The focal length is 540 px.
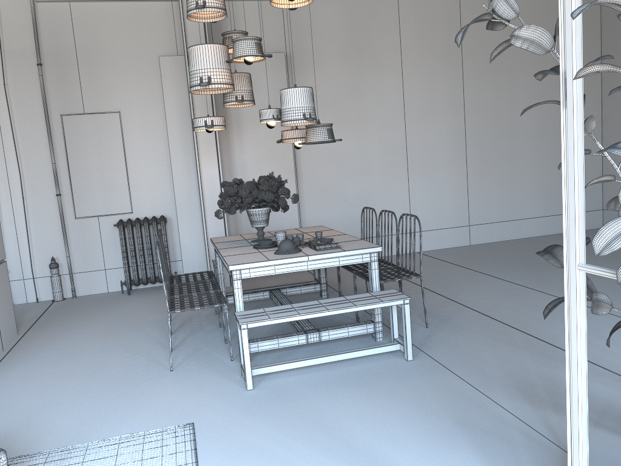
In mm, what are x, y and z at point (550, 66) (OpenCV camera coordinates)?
(3817, -2643, 8538)

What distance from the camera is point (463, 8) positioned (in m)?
8.06

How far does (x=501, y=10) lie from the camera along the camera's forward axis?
5.99ft

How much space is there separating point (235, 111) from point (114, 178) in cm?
181

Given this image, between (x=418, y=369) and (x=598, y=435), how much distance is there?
1.25m

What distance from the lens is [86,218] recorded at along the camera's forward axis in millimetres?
7029

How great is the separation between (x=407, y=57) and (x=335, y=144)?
1.68m

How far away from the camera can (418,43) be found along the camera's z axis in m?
7.93

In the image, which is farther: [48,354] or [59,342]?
[59,342]

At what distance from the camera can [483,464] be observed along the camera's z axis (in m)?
2.59

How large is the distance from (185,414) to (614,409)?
2525 millimetres

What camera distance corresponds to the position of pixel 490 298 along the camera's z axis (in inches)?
214

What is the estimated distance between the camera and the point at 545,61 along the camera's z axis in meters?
8.50

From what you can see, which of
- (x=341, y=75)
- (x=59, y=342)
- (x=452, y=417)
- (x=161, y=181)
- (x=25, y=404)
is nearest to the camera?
(x=452, y=417)

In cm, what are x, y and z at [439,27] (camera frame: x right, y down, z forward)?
(192, -306, 799)

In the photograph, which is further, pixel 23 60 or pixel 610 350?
pixel 23 60

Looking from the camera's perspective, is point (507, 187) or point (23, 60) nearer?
point (23, 60)

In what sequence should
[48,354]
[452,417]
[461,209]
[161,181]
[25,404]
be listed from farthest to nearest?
[461,209] → [161,181] → [48,354] → [25,404] → [452,417]

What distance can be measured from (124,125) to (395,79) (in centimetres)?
387

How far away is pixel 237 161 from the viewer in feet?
23.9

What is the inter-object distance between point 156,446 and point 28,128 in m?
5.23

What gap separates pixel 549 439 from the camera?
9.06ft

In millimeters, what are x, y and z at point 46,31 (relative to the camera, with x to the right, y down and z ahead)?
(-3275, -2499, 6685)
